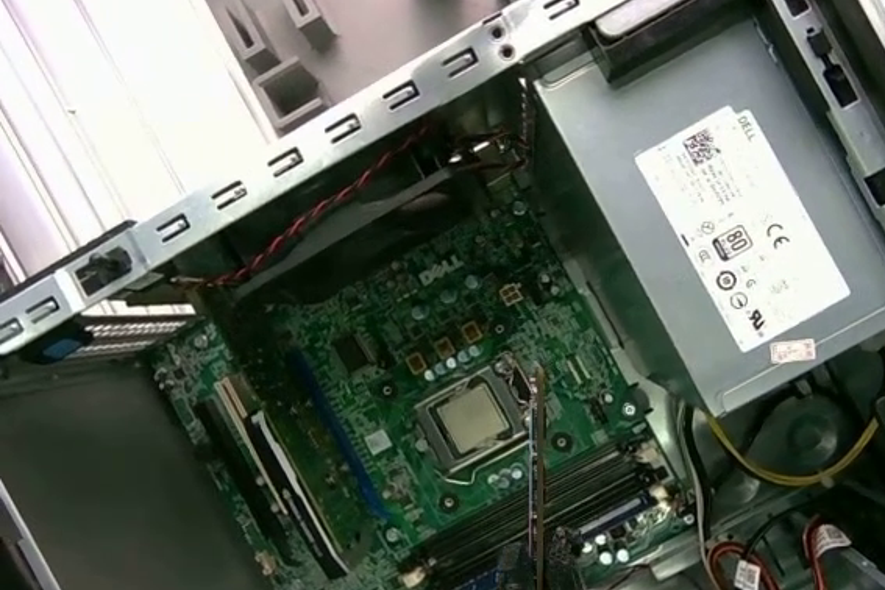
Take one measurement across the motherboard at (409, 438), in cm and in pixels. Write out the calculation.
Physical span ≈ 24.2 cm
Edges: (233, 512), (611, 355)
Span in pixels = sqrt((611 - 233)^2 + (512 - 355)^2) = 409 px
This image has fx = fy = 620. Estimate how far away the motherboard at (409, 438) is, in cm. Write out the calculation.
Depth = focal length * physical span / span in pixels = 620 * 24.2 / 409 = 36.7 cm
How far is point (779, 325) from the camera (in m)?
0.212
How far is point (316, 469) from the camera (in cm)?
30.9
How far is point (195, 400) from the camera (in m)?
0.367
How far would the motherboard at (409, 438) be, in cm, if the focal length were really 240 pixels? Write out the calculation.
Depth = focal length * physical span / span in pixels = 240 * 24.2 / 409 = 14.2 cm
